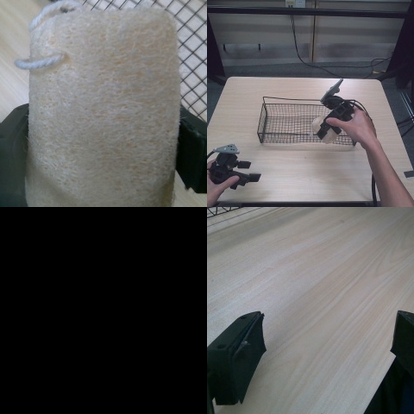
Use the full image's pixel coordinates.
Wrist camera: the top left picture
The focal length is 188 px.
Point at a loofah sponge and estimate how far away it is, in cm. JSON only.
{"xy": [104, 108], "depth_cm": 6.2}
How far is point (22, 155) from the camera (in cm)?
7.6
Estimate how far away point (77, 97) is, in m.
0.062
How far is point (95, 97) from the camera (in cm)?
6.2
